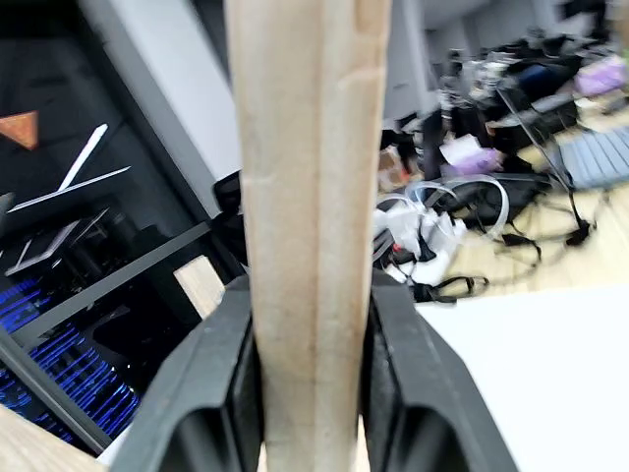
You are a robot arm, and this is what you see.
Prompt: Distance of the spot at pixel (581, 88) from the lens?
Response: Estimated at 110 centimetres.

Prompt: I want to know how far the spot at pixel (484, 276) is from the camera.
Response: Approximately 45 centimetres.

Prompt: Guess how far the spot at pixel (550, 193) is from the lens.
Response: Around 59 centimetres.

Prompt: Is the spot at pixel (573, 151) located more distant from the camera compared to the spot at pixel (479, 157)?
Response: nope

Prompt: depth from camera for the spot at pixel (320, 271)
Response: Around 6 centimetres.

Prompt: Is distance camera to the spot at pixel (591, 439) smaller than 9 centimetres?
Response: nope

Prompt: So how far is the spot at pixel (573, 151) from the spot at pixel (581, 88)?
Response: About 69 centimetres, straight-line.

